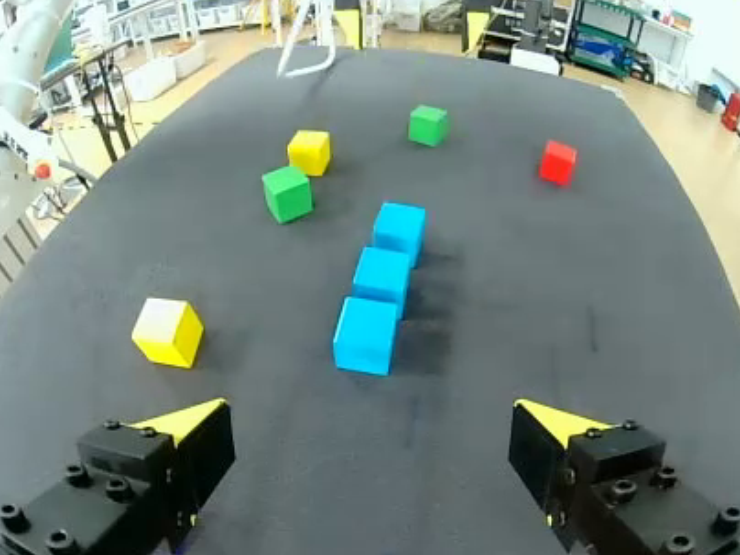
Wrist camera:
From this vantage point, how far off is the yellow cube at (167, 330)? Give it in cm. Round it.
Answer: Estimated at 19cm.
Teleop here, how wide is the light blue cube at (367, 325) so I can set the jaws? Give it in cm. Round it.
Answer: Looks like 3cm.
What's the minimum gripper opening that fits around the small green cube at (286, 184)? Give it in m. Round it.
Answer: Something like 0.04m.
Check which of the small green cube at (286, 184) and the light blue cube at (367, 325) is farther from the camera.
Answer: I think the small green cube.
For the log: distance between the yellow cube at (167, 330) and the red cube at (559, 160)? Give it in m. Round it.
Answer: Just about 0.35m.
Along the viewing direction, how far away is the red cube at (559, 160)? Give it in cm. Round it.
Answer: It's about 33cm away.
